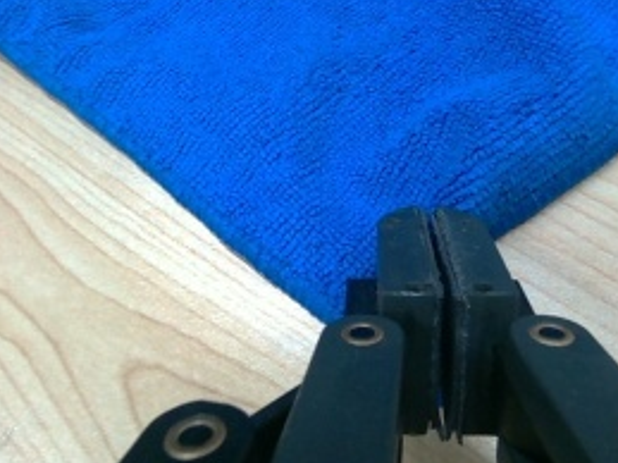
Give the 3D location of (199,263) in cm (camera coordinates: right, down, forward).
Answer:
(-2.5, 0.7, 12.6)

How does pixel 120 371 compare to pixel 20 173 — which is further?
pixel 20 173

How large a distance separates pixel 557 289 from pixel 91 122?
5.08 inches

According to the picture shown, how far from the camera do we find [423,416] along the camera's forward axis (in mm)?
78

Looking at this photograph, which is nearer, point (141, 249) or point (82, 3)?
point (141, 249)

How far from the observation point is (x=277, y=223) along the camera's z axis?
0.13 meters

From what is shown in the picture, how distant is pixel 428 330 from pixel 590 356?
0.074 ft

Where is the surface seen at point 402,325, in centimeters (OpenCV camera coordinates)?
(1.4, 1.4, 7.6)

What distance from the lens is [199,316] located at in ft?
0.39

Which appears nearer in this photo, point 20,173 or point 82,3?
point 20,173

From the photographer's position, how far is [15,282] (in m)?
0.13

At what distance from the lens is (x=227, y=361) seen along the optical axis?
114 mm

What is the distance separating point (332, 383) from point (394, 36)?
11.4 cm

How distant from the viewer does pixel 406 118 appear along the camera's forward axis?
13.1cm

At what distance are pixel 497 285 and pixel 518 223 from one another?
47mm

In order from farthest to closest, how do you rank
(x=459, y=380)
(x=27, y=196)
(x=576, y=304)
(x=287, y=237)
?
(x=27, y=196)
(x=287, y=237)
(x=576, y=304)
(x=459, y=380)

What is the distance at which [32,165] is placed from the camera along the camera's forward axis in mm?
151

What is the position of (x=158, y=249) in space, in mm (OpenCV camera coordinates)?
(-35, 4, 130)

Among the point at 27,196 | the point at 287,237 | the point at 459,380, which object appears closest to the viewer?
the point at 459,380

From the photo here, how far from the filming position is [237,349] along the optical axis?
114 mm

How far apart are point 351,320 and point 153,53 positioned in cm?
12.0

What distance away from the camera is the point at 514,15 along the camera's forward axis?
0.459 ft

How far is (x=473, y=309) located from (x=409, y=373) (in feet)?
0.05
